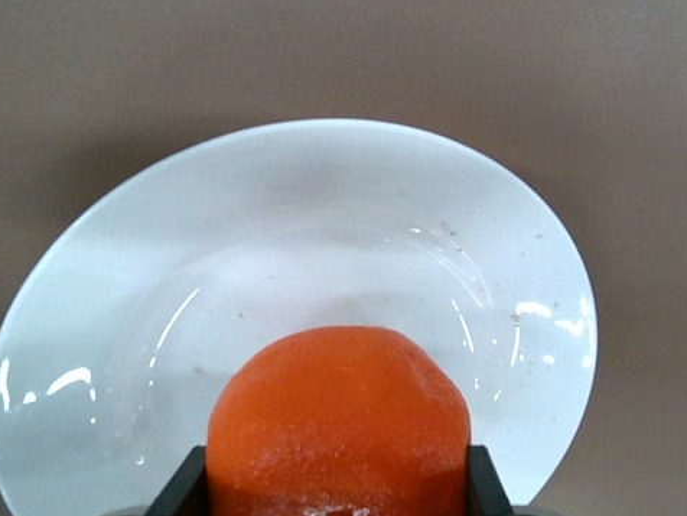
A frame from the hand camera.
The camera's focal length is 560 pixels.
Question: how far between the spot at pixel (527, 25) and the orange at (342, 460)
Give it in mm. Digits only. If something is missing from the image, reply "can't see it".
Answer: 164

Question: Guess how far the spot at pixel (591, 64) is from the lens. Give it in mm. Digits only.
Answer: 210

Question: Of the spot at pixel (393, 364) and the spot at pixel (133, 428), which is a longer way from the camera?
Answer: spot at pixel (133, 428)

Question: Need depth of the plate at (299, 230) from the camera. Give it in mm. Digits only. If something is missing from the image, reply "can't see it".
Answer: 204

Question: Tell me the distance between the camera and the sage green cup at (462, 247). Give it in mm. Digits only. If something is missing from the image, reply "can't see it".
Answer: can't see it

